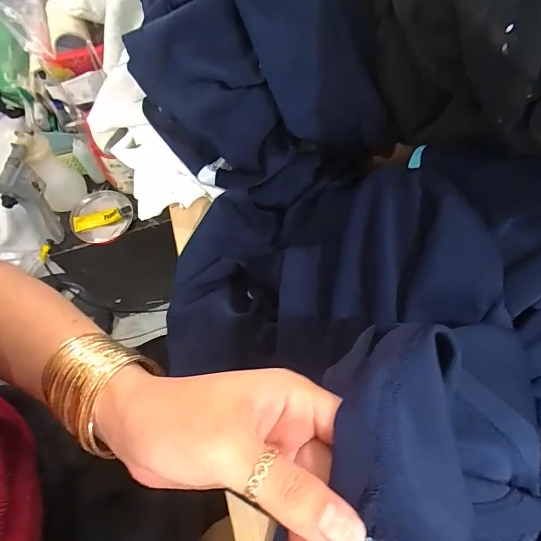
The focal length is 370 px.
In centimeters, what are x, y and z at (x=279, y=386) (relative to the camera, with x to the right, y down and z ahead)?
(0.4, 5.1, 16.5)

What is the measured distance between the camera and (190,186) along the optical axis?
1.536 ft

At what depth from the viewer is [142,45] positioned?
38.5 centimetres

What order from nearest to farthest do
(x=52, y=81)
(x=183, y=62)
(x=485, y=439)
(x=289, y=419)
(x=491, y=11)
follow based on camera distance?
(x=289, y=419) → (x=485, y=439) → (x=491, y=11) → (x=183, y=62) → (x=52, y=81)

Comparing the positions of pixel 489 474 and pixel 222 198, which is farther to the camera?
pixel 222 198

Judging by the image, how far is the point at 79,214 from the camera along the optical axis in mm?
929

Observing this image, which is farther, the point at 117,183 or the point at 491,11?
the point at 117,183

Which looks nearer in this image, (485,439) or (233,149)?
(485,439)

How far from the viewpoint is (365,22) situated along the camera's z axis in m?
0.368

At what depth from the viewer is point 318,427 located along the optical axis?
15.8 centimetres

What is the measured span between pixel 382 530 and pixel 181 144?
0.440m

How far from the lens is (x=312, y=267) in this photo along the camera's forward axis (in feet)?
1.011

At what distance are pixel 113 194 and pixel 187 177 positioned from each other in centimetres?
54.5

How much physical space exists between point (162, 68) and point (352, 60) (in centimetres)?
20.2

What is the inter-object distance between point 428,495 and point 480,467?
9.4cm

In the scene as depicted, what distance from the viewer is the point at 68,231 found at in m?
0.898

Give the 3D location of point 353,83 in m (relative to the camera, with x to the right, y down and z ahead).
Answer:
(0.090, -0.203, 0.404)

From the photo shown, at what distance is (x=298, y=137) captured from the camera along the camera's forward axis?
1.416ft

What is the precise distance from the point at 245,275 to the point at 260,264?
0.065 ft

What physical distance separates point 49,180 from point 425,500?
980 mm

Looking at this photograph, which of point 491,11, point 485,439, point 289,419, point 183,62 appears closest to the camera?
point 289,419

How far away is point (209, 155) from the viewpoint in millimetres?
446

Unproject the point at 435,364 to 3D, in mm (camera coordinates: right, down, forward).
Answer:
(74, 42, 168)
